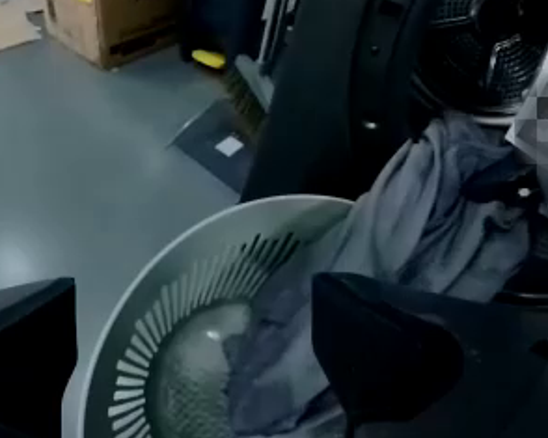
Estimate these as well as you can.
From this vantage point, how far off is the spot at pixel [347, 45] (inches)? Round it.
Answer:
Depth: 9 inches.
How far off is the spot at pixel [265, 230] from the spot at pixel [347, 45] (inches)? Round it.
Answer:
It comes to 8 inches.
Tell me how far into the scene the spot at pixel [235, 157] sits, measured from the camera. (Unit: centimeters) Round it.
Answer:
Depth: 70 centimeters.
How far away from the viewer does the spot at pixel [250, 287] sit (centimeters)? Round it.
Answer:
The camera is 44 centimeters from the spot at pixel [250, 287].
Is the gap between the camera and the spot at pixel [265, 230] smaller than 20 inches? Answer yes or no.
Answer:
yes
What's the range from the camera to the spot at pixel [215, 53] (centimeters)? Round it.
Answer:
About 86 centimeters from the camera.
